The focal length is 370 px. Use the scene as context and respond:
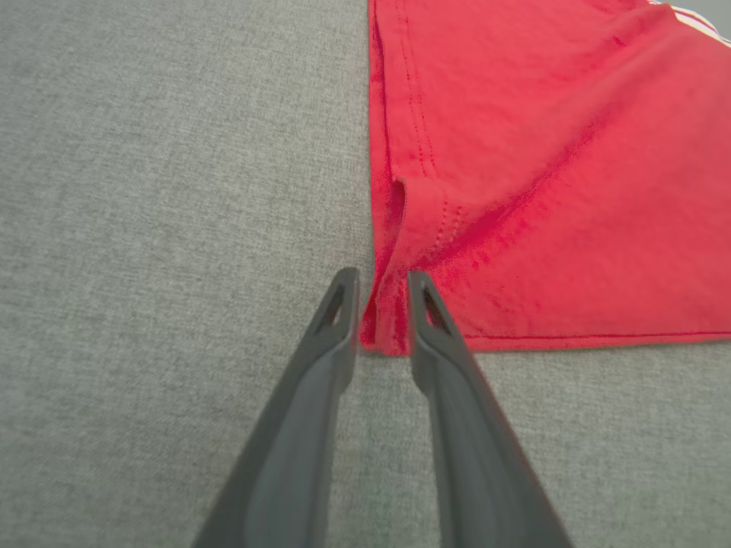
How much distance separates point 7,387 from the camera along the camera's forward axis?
0.300 feet

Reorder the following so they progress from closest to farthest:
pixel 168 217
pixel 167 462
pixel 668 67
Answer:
pixel 167 462 → pixel 168 217 → pixel 668 67

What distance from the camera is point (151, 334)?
10.2 cm

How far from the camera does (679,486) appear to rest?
11.7cm

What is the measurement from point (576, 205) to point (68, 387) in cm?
18.0

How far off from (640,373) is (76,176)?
198mm

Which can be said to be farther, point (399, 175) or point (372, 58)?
point (372, 58)

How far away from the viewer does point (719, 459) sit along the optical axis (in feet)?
0.403

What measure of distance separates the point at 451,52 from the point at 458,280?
125mm

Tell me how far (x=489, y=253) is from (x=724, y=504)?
115mm

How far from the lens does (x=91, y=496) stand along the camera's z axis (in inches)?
3.49

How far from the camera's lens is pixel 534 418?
0.115 metres

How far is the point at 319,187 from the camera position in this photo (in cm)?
12.9

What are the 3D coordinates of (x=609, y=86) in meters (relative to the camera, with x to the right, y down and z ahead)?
(0.127, -0.098, 0.184)

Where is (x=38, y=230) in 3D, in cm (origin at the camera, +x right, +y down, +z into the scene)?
(-9.5, -1.3, 10.5)

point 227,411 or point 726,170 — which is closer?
point 227,411

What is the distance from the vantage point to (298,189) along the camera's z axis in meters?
0.127

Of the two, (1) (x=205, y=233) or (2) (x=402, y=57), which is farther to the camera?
(2) (x=402, y=57)

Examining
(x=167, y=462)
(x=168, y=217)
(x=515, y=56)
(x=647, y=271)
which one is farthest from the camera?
(x=515, y=56)

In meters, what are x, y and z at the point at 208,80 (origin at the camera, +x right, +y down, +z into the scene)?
(-0.060, -0.074, 0.139)

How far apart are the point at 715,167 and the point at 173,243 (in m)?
0.254

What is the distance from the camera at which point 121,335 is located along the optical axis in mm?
100

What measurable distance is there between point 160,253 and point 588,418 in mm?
142
